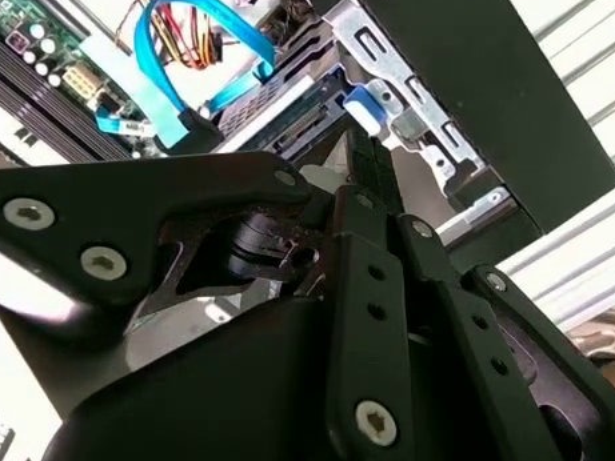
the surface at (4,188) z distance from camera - 7.5 centimetres
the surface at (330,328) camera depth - 7.9 centimetres
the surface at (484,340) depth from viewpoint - 9.0 centimetres
